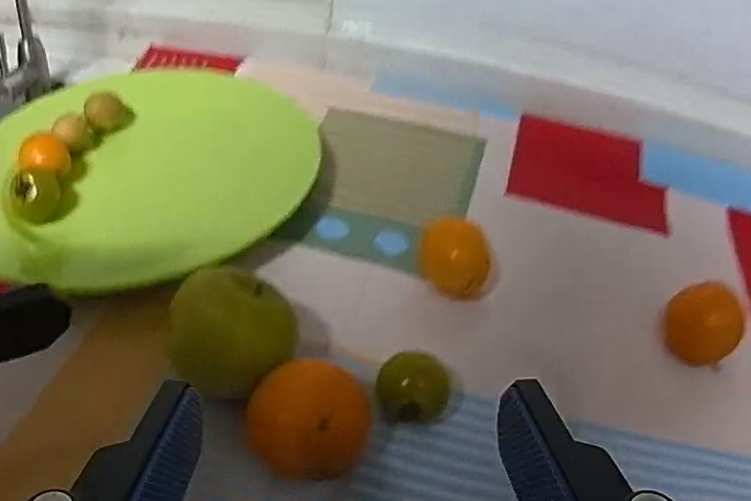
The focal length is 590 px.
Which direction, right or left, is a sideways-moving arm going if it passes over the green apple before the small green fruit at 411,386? right
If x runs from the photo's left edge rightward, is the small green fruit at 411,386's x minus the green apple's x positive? yes
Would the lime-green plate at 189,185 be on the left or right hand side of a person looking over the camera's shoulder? left
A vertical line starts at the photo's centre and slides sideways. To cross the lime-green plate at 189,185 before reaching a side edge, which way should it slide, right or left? left
